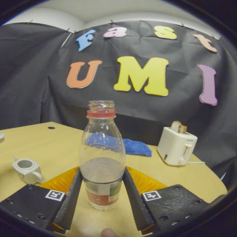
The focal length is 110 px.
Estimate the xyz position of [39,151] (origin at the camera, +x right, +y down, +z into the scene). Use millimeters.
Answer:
(-317, 147, 332)

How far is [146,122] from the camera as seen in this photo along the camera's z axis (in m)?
0.681

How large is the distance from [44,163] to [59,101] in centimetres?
76.2

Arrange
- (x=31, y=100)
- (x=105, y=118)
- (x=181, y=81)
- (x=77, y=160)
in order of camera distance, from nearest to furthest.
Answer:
(x=105, y=118)
(x=77, y=160)
(x=181, y=81)
(x=31, y=100)

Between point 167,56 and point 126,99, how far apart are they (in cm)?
49.7

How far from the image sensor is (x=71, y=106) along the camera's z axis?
2.792 feet

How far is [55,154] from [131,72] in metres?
0.721

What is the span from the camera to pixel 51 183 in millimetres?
72

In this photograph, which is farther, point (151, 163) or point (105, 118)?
point (151, 163)

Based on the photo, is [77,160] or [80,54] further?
[80,54]

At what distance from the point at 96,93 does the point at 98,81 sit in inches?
4.74

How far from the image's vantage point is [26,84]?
0.724 meters

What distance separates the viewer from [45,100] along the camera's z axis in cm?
88.8

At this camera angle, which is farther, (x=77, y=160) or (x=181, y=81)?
(x=181, y=81)

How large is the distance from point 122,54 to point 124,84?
1.027 ft

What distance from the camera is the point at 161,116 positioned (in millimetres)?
648

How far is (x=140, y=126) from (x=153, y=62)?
51.9cm

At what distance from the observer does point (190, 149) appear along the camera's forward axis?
383 mm

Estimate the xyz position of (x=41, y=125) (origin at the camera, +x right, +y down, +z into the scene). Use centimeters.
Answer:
(-62.1, 5.1, 72.1)

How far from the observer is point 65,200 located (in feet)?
0.170

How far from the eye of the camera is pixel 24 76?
2.304 ft

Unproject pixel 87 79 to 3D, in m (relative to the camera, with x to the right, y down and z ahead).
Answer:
(-0.241, -0.378, 0.825)

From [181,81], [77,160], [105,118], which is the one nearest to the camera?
[105,118]
